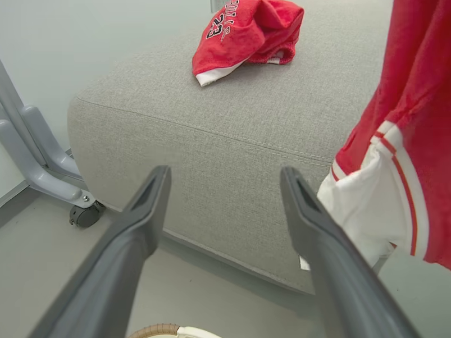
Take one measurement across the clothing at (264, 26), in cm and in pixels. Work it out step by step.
Physical size: about 14.7 cm
Edge pixels: (199, 44), (302, 17)
Size in the image = sqrt((302 - 199)^2 + (44 - 17)^2) = 106 px
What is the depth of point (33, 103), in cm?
64.3
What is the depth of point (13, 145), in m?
0.610
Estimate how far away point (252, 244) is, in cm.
38.6
